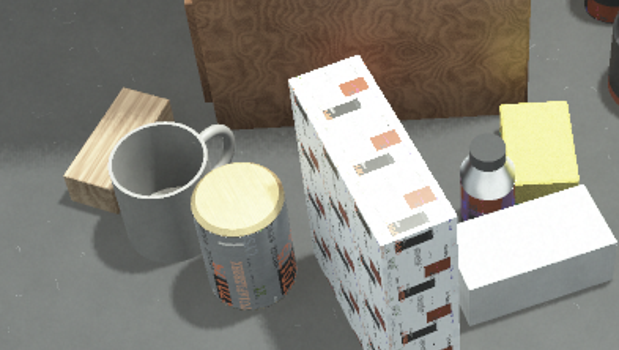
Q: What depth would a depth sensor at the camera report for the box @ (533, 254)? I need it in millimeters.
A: Around 1137 millimetres.
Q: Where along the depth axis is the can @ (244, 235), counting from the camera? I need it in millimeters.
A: The depth is 1109 millimetres.
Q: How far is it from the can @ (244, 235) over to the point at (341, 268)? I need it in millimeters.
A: Best guess: 80 millimetres.
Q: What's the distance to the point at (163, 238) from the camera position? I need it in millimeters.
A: Its depth is about 1203 millimetres.
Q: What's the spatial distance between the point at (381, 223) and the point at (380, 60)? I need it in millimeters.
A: About 314 millimetres apart.
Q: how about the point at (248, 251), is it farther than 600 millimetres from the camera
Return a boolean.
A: True
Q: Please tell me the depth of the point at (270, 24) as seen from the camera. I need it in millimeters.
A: Somewhere near 1212 millimetres.
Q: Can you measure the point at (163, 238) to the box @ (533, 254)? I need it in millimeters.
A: The distance is about 308 millimetres.
